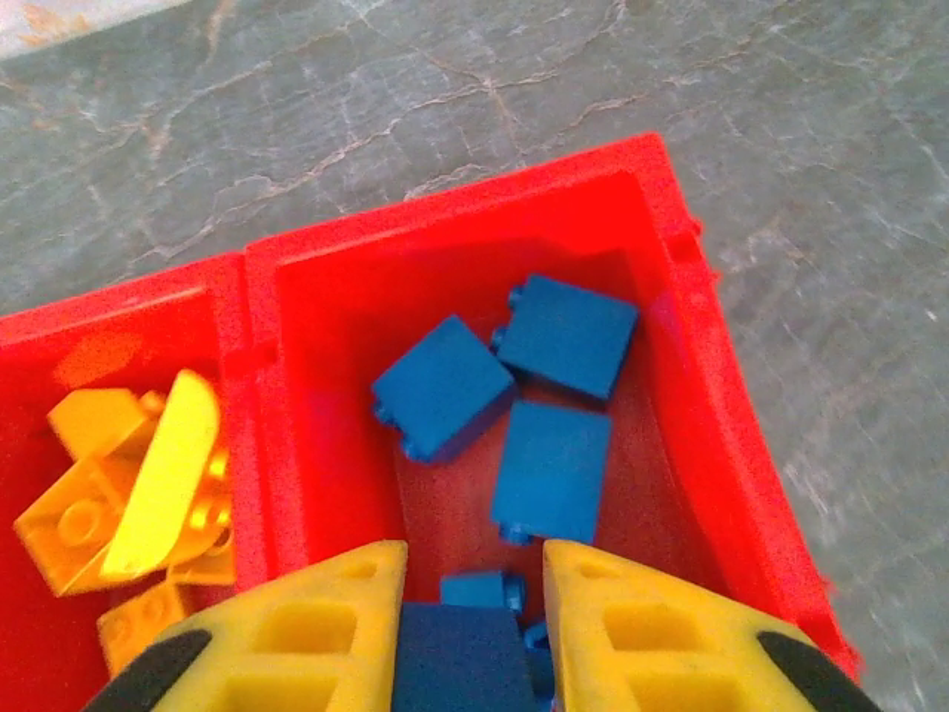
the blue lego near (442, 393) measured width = 3.9cm
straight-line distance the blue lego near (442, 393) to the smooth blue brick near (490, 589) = 6.2cm
